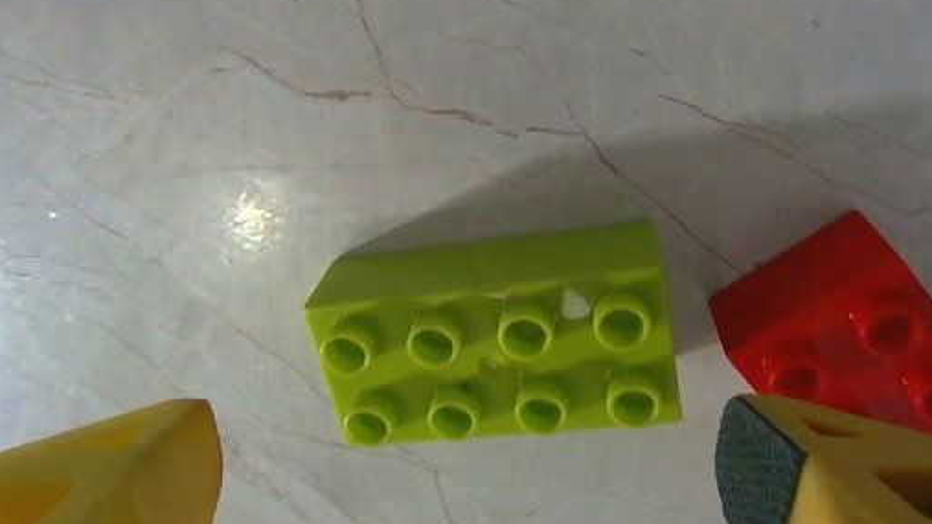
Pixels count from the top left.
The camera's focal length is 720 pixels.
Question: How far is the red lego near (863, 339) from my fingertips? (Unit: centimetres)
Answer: ~6.5 centimeters.

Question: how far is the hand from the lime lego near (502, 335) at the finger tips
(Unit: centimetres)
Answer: ~2.9 centimeters.

